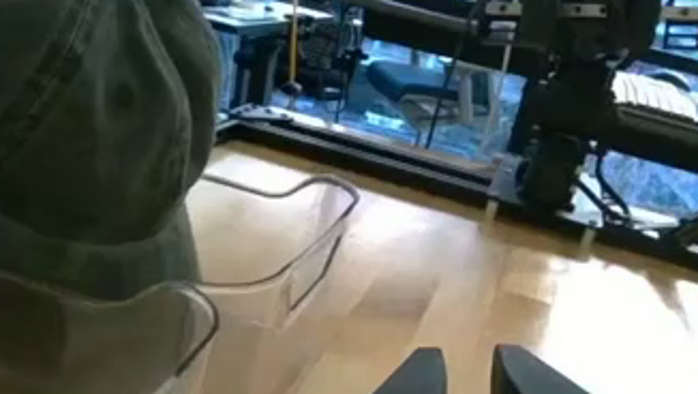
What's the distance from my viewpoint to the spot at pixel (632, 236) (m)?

0.729 m

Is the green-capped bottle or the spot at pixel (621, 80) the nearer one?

I'd need a view that shows the green-capped bottle, and this one doesn't.

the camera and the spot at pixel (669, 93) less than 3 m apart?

Yes

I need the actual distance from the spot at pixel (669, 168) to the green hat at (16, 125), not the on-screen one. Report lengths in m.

1.105 m

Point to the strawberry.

I can't see the strawberry here.

